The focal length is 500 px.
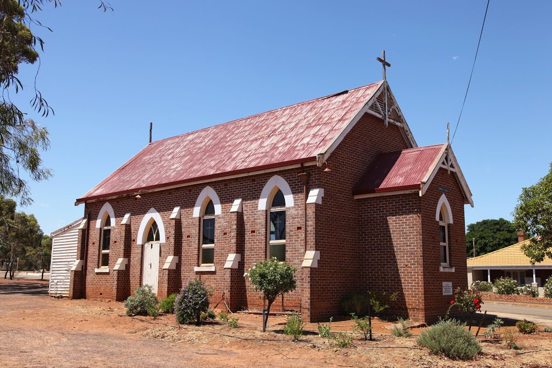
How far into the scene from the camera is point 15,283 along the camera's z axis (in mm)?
40100

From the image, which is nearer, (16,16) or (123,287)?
(16,16)

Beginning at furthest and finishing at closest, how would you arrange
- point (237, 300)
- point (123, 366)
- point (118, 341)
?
1. point (237, 300)
2. point (118, 341)
3. point (123, 366)

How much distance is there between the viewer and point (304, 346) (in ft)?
37.0

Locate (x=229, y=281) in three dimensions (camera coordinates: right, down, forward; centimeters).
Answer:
(-161, 342, 1755)

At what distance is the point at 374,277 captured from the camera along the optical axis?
16693 mm

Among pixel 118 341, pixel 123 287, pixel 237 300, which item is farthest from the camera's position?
pixel 123 287

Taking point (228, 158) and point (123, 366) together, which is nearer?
point (123, 366)

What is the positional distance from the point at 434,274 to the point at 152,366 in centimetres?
1025

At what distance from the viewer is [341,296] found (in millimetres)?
16319

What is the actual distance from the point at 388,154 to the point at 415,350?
9.13 m

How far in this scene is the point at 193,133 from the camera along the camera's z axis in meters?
27.4

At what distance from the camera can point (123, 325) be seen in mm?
15045

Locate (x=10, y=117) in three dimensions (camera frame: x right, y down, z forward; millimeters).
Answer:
(-4804, -1210, 9082)

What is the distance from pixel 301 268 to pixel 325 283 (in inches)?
35.7

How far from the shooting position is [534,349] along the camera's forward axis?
11.3 metres

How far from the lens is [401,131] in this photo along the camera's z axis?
68.5ft

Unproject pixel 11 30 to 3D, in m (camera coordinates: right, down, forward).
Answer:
(-4.88, -2.83, 9.24)

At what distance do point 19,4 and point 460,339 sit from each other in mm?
11146

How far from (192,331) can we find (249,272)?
2166 mm

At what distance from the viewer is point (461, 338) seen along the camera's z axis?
10.4m

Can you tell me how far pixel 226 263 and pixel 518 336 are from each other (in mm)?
9477
